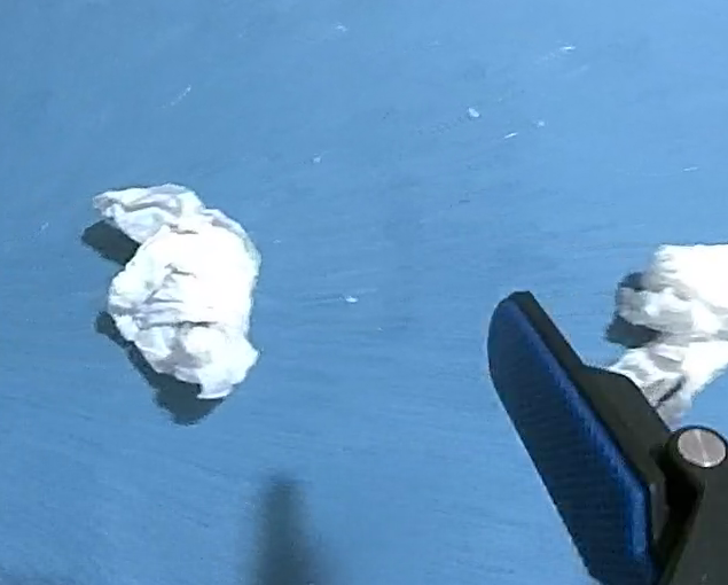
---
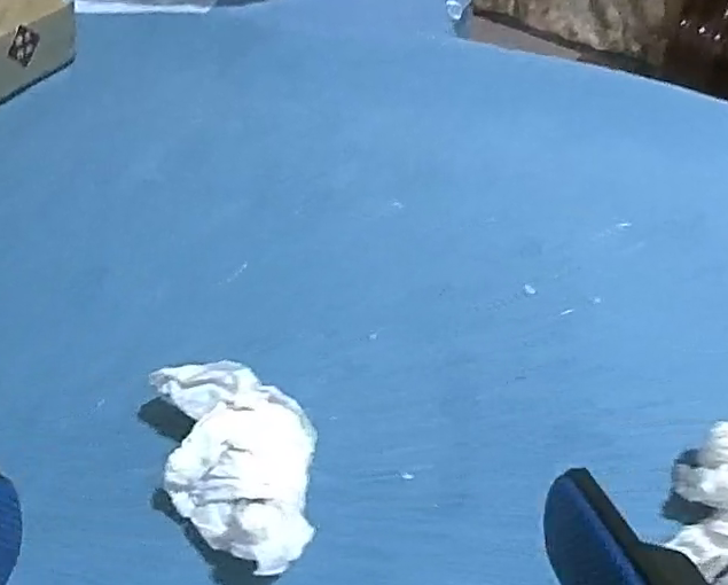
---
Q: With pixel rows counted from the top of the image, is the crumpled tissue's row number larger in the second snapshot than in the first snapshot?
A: yes
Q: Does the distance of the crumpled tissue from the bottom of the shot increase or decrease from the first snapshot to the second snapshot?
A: decrease
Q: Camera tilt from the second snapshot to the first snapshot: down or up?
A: down
